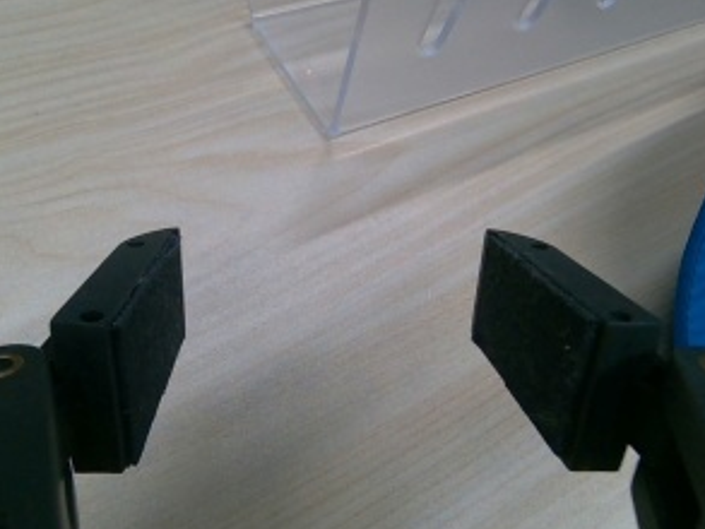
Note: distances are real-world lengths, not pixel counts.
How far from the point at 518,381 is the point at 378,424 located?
4.6cm

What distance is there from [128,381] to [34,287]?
0.08 meters

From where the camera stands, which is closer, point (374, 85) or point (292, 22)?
point (374, 85)

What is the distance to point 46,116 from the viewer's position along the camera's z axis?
0.15 meters

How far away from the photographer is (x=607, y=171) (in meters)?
0.20

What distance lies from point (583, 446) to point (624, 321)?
2.0cm

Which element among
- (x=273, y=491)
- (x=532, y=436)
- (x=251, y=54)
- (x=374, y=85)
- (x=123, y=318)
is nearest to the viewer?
(x=123, y=318)

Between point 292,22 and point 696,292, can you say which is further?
point 292,22

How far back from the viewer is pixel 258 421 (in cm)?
12.4

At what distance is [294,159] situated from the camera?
0.17m

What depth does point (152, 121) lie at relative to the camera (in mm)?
163

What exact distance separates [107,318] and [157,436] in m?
0.06

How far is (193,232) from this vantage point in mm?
146

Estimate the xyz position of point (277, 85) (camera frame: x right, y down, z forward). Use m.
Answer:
(-0.027, -0.063, 0.183)

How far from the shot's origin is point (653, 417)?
7.4 cm

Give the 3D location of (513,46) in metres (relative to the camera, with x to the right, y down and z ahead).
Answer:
(0.055, -0.075, 0.186)

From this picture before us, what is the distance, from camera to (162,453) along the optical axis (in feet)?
0.38

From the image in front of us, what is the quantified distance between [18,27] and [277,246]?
4.94 inches

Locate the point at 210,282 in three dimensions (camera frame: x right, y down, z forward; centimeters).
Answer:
(-3.9, 0.5, 13.9)

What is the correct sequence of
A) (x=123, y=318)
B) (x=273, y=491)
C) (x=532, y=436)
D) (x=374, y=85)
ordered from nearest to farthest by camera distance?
(x=123, y=318) < (x=273, y=491) < (x=532, y=436) < (x=374, y=85)

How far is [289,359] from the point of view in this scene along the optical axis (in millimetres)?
134

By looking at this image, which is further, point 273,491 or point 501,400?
point 501,400

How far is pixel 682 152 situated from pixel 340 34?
137mm
